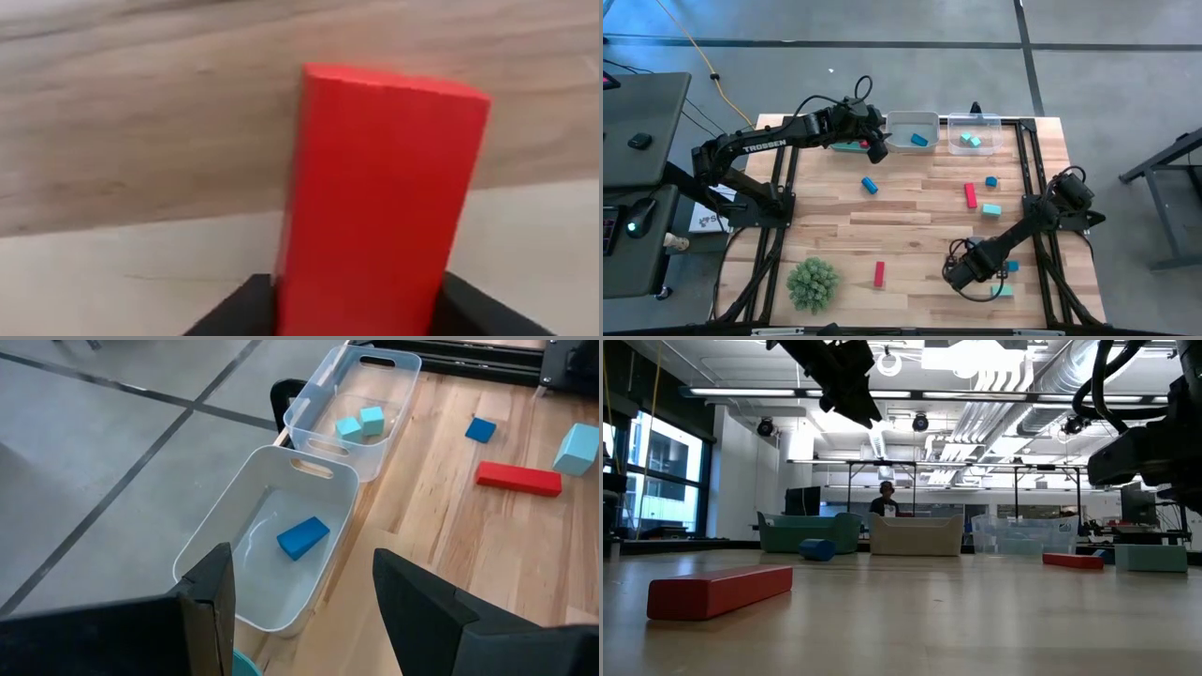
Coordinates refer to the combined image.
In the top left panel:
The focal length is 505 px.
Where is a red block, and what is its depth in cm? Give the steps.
Location: (372, 221)
Endpoints: (285, 218), (454, 239)
Size in pixels = √((454 − 285)² + (239 − 218)²) = 170 px
Physical size ≈ 3.1 cm
Distance from the camera = focal length × physical size ÷ size in pixels = 505 × 3.1 ÷ 170 = 9.2 cm
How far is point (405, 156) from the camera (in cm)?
8.4
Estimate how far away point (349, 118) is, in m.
0.08
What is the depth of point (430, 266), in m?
0.09
